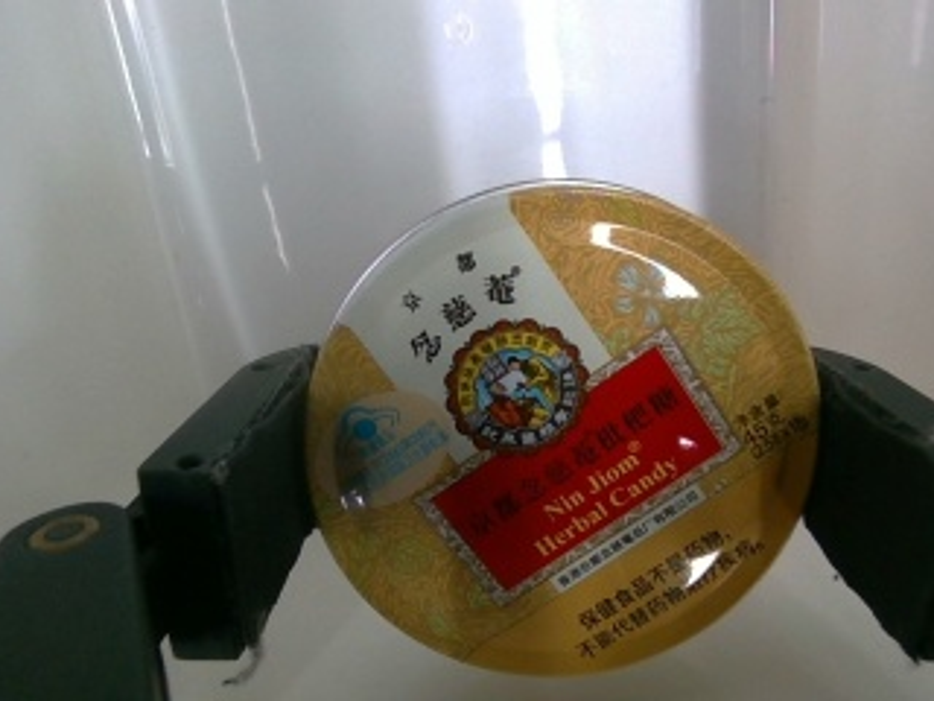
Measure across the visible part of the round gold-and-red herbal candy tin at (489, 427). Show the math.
Actual span: about 6.5 cm
Endpoints: (310, 427), (812, 427)
Span in the image = 812 - 310 = 502 px
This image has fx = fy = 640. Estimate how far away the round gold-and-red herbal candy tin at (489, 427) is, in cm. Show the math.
Depth = focal length * actual span / span in the image = 640 * 6.5 / 502 = 8.3 cm
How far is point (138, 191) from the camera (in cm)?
14.4
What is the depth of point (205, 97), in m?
0.141
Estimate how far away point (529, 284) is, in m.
0.075
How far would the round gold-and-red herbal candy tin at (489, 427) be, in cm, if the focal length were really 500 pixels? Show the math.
Depth = focal length * actual span / span in the image = 500 * 6.5 / 502 = 6.5 cm
